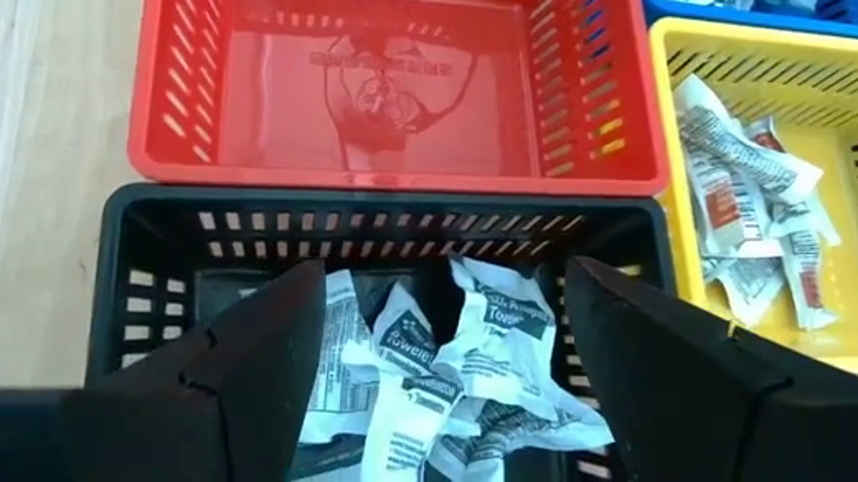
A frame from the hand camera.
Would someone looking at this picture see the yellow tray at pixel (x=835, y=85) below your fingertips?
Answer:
No.
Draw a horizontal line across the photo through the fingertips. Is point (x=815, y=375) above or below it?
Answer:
Point (x=815, y=375) appears below the fingertips in the photo.
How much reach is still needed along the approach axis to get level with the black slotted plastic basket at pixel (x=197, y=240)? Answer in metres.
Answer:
Approx. 0.045 m.
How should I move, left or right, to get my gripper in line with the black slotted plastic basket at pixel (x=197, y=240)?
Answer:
Left!
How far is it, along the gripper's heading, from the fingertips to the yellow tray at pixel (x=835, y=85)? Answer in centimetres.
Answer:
11.6 cm along the approach axis.
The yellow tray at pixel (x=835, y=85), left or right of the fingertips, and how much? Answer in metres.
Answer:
I'd say 0.166 m right.
